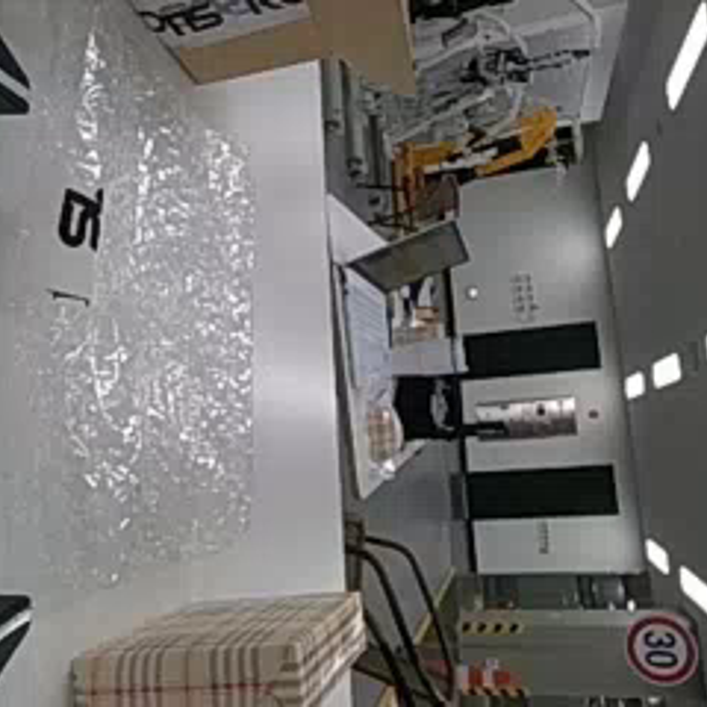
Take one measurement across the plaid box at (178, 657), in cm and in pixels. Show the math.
Actual size ≈ 13.6 cm
Endpoints: (75, 663), (364, 648)
Apparent size = sqrt((364 - 75)^2 + (663 - 648)^2) = 289 px
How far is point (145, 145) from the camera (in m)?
0.370
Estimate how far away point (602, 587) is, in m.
9.766
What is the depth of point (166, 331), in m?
0.370
